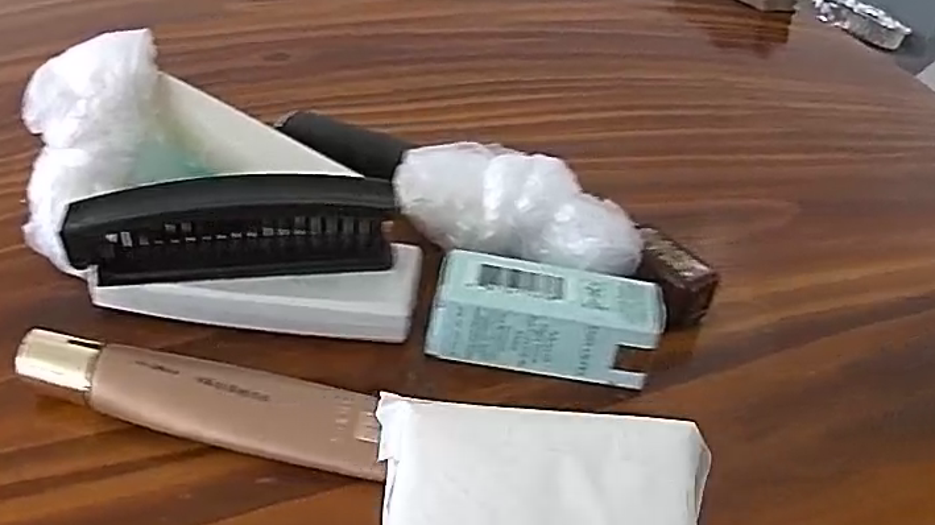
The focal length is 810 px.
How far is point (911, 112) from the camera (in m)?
0.511
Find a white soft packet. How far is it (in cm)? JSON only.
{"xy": [541, 524], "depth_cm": 12.0}
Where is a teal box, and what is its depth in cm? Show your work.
Position in the image: (541, 317)
Endpoints: (433, 302), (658, 339)
Span in pixels = √((658 - 433)² + (339 - 302)²) = 228 px
Actual span ≈ 6.7 cm
Depth = focal length · actual span / span in pixels = 810 · 6.7 / 228 = 23.8 cm
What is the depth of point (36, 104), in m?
0.227
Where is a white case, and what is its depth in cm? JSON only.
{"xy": [276, 306], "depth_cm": 23.6}
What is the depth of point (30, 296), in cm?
23.9
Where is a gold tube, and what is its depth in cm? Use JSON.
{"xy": [198, 399], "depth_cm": 20.6}
